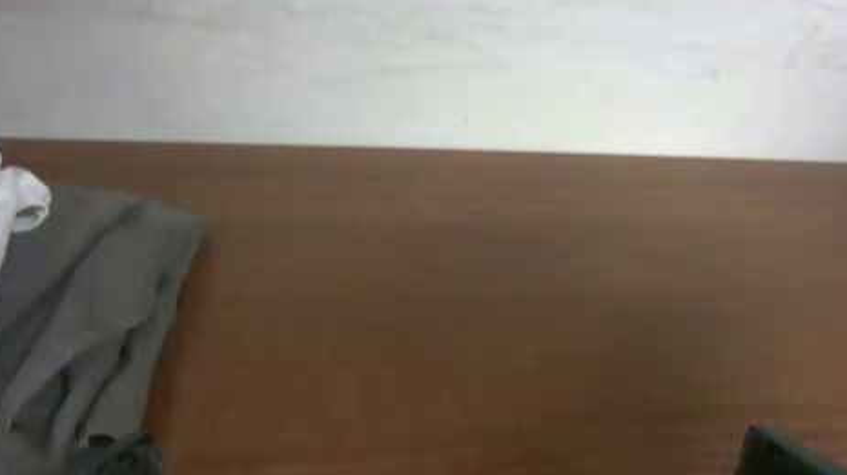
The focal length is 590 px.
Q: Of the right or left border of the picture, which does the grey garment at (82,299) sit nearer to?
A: left
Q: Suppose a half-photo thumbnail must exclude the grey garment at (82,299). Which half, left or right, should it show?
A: right
